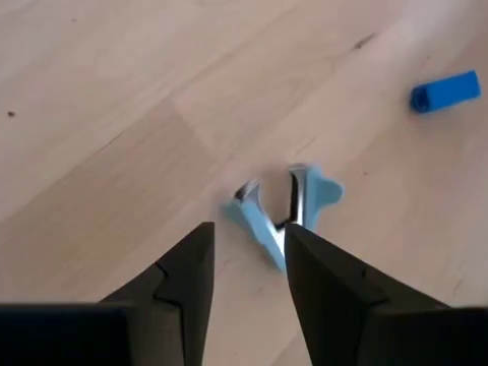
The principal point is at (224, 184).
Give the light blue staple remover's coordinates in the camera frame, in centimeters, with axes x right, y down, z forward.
[4.8, 0.5, 17.5]
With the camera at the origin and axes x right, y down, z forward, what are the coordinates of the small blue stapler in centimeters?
[13.4, -5.6, 19.7]
